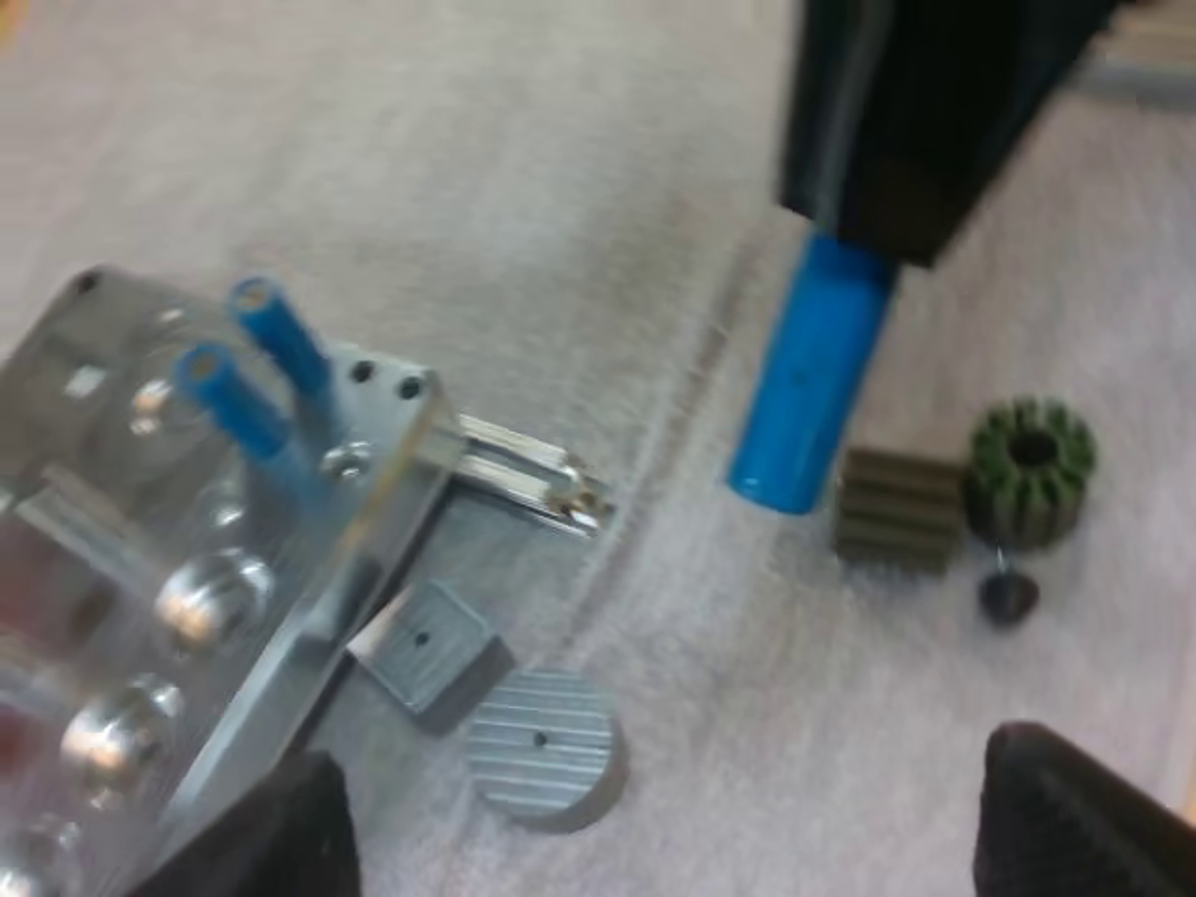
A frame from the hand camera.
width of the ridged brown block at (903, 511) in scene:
41 millimeters
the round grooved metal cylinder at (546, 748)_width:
54 millimeters
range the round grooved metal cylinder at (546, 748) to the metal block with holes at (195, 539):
147 millimeters
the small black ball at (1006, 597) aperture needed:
19 millimeters
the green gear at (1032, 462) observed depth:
383 millimeters
